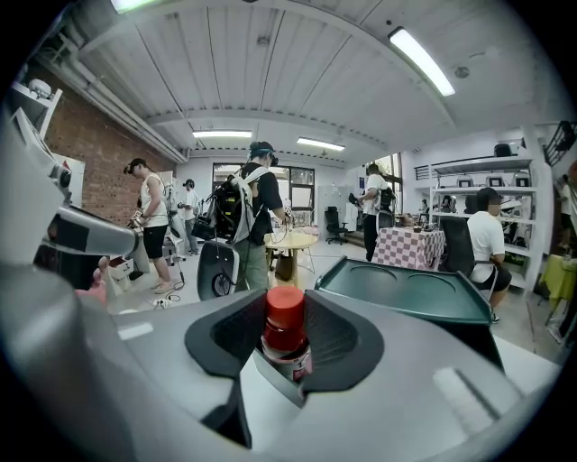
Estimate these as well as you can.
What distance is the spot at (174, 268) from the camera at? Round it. 201 cm
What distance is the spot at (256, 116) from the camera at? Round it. 208 cm
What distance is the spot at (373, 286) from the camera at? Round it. 18 cm
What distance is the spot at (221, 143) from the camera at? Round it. 328 cm
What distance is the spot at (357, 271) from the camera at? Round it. 23 cm
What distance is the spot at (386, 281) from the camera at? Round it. 18 cm
